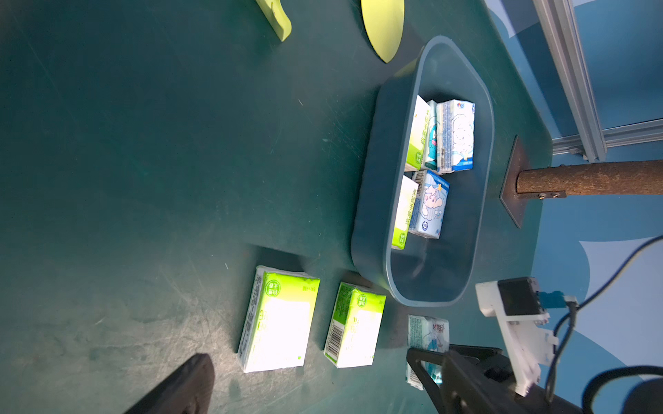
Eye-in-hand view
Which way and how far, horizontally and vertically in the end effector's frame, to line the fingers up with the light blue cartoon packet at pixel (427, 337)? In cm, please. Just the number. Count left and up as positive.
(-11.4, -14.5)
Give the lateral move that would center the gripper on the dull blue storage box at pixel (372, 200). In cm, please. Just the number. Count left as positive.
-4.2
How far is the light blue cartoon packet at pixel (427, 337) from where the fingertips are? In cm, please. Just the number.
21.9
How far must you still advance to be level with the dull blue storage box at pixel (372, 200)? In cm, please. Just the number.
14.1
